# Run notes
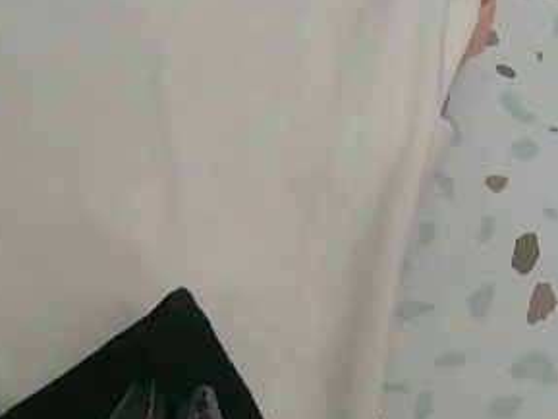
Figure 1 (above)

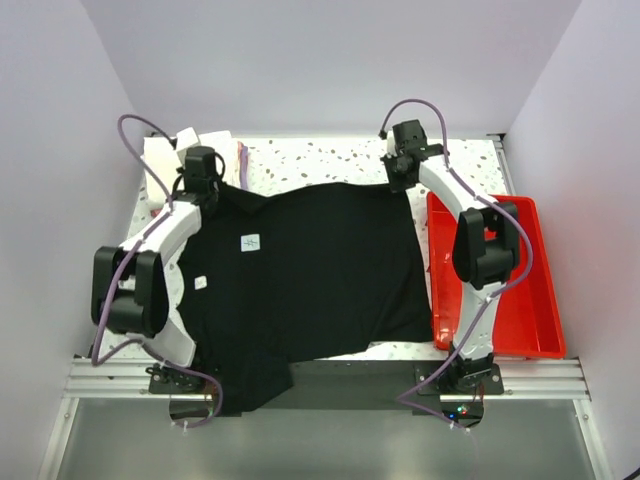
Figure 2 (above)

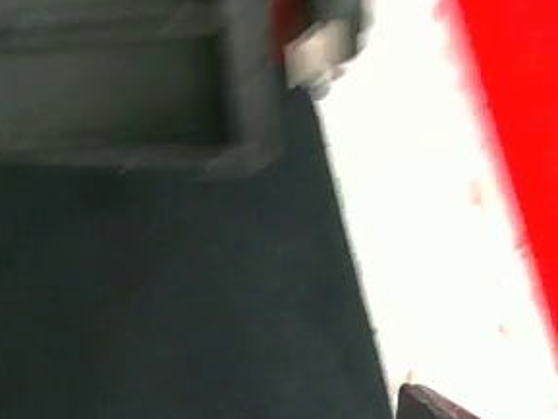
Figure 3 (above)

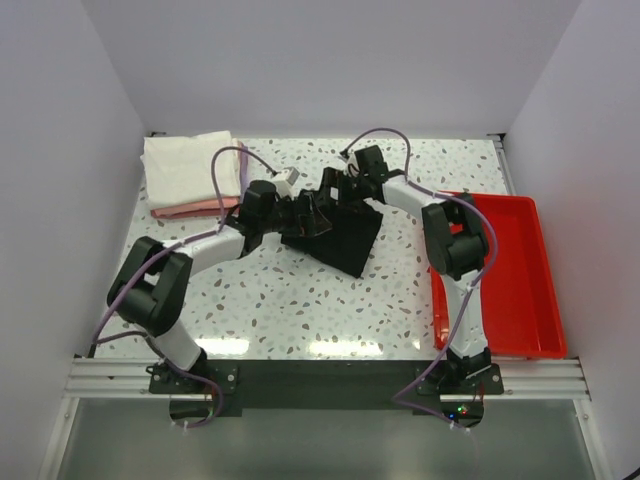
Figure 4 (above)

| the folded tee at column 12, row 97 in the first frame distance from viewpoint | 215 millimeters |
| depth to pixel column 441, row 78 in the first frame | 254 millimeters |
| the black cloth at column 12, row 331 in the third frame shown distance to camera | 208 millimeters |
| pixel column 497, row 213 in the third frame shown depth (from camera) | 415 millimeters |
